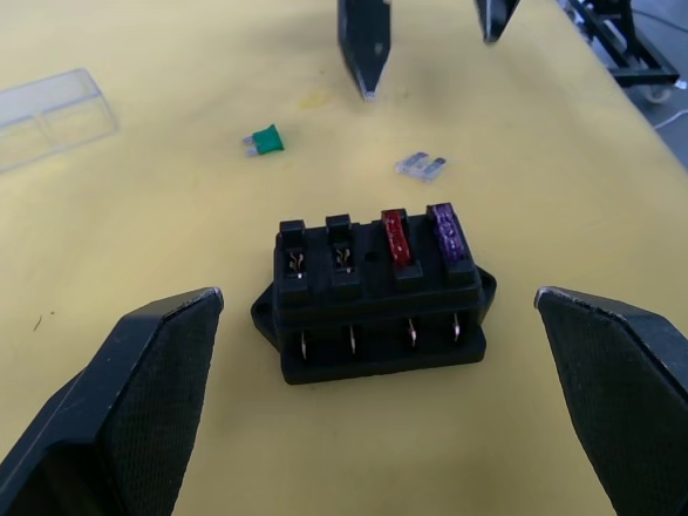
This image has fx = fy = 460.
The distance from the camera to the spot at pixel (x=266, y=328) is 0.15m.
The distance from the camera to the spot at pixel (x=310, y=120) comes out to 0.24m.
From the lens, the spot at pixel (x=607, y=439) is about 0.08m away.
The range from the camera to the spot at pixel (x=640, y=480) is 0.07m.
